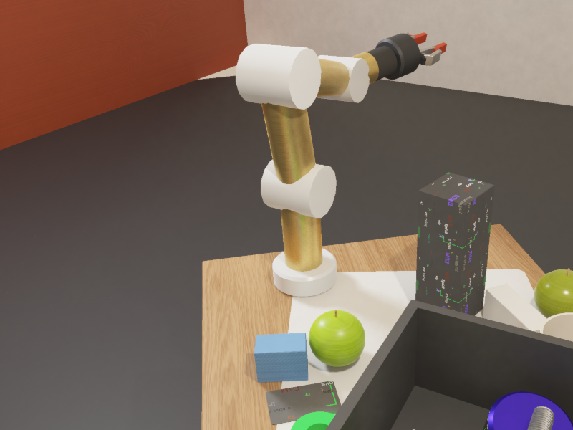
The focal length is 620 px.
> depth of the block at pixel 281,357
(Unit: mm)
758 millimetres
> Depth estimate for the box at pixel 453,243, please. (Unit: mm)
779 millimetres
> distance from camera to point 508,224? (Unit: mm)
2599 millimetres
